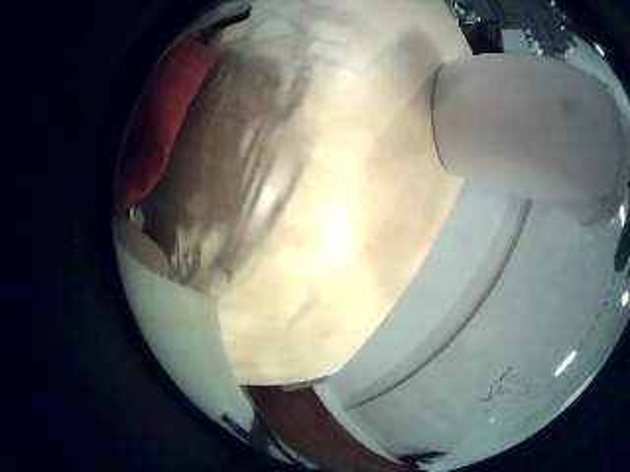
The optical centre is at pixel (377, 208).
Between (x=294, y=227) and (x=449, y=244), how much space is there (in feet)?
2.256

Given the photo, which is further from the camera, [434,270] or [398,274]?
[434,270]

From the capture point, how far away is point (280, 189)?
8.0cm

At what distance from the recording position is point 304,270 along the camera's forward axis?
0.109 m

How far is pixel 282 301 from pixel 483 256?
69.5 centimetres

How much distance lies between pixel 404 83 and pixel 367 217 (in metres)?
0.125

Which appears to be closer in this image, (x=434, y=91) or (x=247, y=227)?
(x=247, y=227)

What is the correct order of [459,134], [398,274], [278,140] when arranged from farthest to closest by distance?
1. [398,274]
2. [459,134]
3. [278,140]

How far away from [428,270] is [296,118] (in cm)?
74.6

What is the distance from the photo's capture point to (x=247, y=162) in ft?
0.206

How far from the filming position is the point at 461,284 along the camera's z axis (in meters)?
0.548

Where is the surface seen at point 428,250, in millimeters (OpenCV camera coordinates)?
(87, 74, 243)

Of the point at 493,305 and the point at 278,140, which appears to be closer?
the point at 278,140

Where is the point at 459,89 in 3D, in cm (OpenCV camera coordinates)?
(7.6, -11.0, 10.2)

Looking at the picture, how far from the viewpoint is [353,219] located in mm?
123

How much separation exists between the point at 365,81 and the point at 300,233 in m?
0.119

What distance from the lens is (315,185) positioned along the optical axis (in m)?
0.094

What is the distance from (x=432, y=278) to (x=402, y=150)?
26.68 inches

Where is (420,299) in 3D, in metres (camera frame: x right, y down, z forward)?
(0.205, 0.448, 0.631)

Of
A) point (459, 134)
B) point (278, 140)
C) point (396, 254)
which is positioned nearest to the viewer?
point (278, 140)

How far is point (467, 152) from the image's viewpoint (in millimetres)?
132

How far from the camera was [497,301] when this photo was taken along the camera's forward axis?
1.387ft

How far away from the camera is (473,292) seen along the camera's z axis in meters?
0.506
